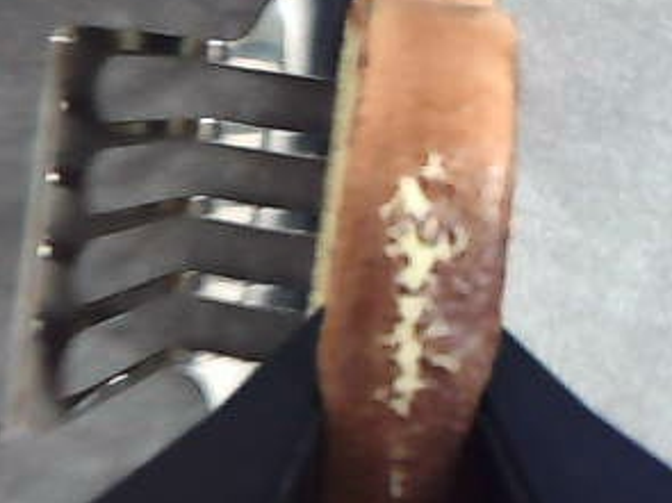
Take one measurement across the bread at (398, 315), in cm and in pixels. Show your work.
Physical size ≈ 1.6 cm
Edges: (326, 310), (500, 324)
Apparent size = √((500 − 326)² + (324 − 310)²) = 175 px
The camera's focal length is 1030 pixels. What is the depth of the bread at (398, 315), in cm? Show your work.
Distance = focal length × physical size / apparent size = 1030 × 1.6 / 175 = 9.4 cm
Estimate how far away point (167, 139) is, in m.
0.256
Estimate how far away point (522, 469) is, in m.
0.086
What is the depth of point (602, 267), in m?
0.250
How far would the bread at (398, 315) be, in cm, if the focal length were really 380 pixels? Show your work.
Distance = focal length × physical size / apparent size = 380 × 1.6 / 175 = 3.5 cm
